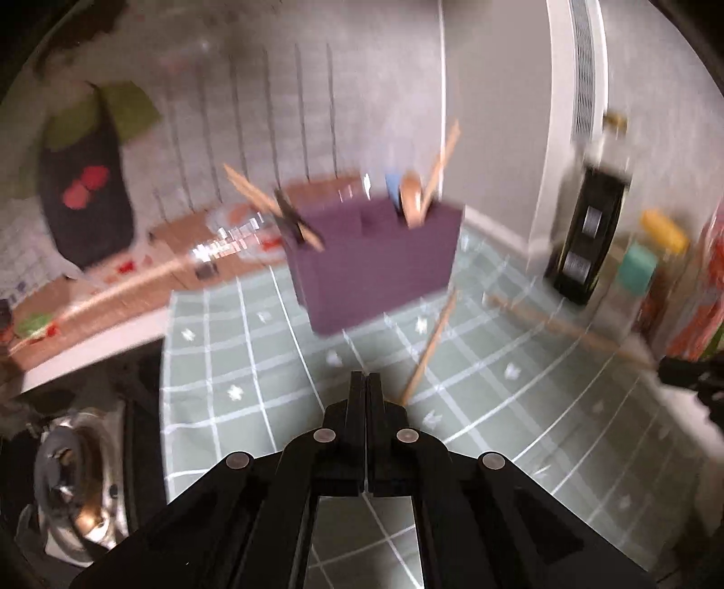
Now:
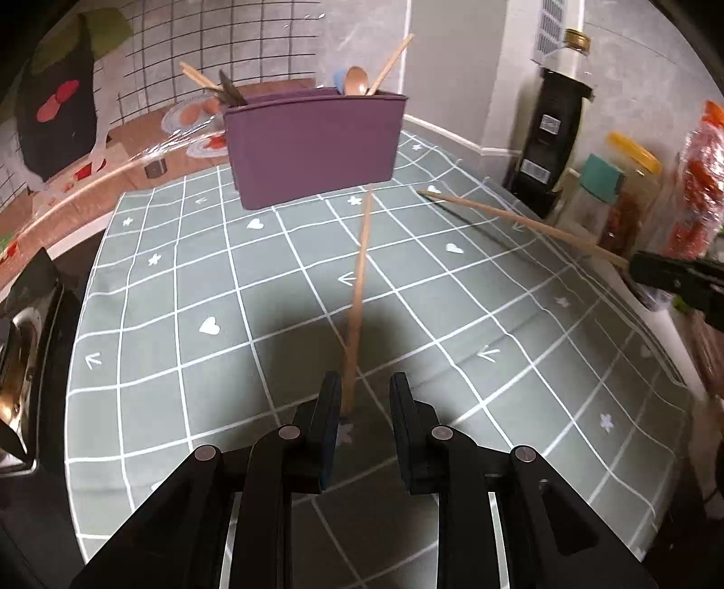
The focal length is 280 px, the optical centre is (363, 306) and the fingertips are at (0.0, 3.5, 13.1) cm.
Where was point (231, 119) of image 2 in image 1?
[302, 255]
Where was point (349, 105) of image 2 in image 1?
[414, 230]
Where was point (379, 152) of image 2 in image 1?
[438, 266]
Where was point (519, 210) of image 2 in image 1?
[563, 316]
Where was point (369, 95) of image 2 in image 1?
[426, 208]
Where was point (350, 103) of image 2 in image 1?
[415, 228]
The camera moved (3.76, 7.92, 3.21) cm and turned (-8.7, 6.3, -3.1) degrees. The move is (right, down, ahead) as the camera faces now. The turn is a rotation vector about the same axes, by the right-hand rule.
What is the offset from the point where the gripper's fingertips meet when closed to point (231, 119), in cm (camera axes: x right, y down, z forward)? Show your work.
Match in image 1: (302, 255)
Lens distortion: too large to triangulate
Estimated depth ≈ 17.3 cm
Right of the camera ≈ -10.8 cm
Down from the camera ≈ -15.4 cm
From the fingertips = (right, down, depth) - fingertips = (-10.8, -15.4, 17.3) - (0.0, 3.5, 13.1) = (-10.8, -18.9, 4.2) cm
If I closed now, would that point be between the fingertips? no
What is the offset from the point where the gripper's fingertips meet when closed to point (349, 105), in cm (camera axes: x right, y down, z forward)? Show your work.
Match in image 1: (414, 230)
Lens distortion: too large to triangulate
Estimated depth ≈ 21.1 cm
Right of the camera ≈ -1.3 cm
Down from the camera ≈ -18.8 cm
From the fingertips = (right, down, depth) - fingertips = (-1.3, -18.8, 21.1) - (0.0, 3.5, 13.1) = (-1.3, -22.3, 8.0) cm
If I closed now, would that point be between the fingertips? no
